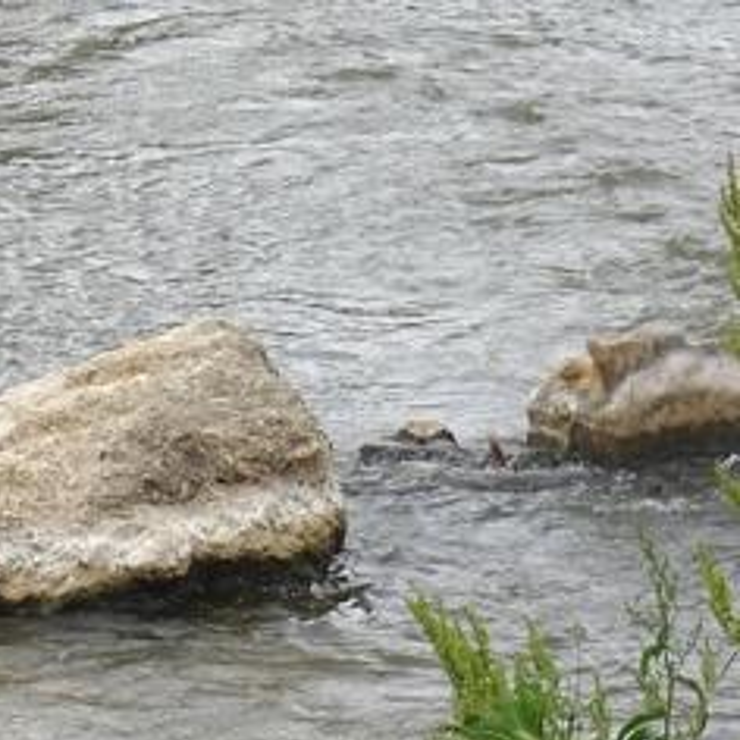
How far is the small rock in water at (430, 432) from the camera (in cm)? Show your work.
Opposite edges: (394, 435), (456, 435)
Physical span: about 28.1 cm
Span in the image = 456 - 394 = 62 px
Focal length: about 6590 px
Depth = focal length * physical span / span in the image = 6590 * 28.1 / 62 = 2986.8 cm
